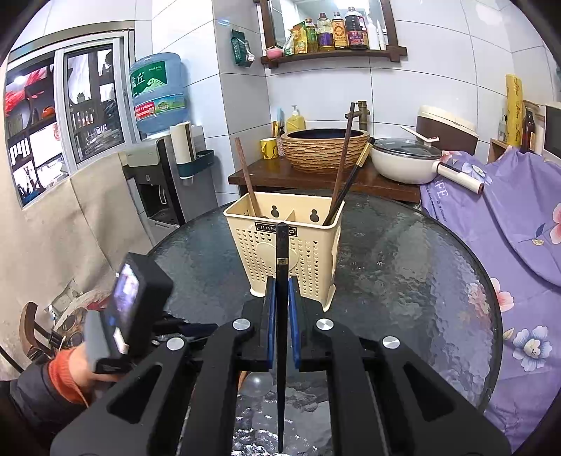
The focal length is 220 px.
Q: What's the camera depth reading for the spot at (299, 336)?
A) 0.019 m
B) 0.071 m
C) 0.037 m
D) 0.010 m
A: B
Q: How far does the spot at (391, 202) lie from the point of view of this shot?
A) 1.172 m
B) 0.579 m
A: B
Q: Compared with the spot at (134, 189), is the spot at (354, 259) closer to the camera?
A) Yes
B) No
A: A
Q: Give the depth of the spot at (201, 154) relative to the camera.
A) 0.917 m
B) 1.675 m
A: A
Q: Give me the range from the camera to the spot at (224, 223).
A) 0.333 m
B) 0.580 m
C) 0.191 m
D) 1.009 m
A: B
Q: What is the depth value of the spot at (359, 108)?
A) 0.870 m
B) 2.225 m
C) 1.391 m
A: A
Q: Using depth, how far is the spot at (354, 259) from the spot at (391, 202)?
A) 0.292 m
B) 0.159 m
C) 0.086 m
D) 0.538 m
A: A
